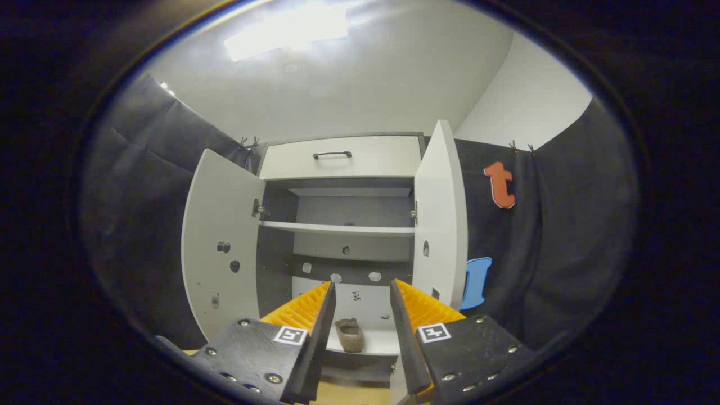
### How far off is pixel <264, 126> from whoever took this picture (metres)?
around 2.034 m

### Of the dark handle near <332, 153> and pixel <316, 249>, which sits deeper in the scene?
pixel <316, 249>

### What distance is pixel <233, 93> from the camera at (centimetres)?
around 129.0 cm

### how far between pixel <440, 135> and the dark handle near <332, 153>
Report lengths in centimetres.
around 35.0 cm

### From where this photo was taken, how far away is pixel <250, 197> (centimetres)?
around 46.6 cm

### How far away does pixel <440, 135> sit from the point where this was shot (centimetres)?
around 23.3 cm

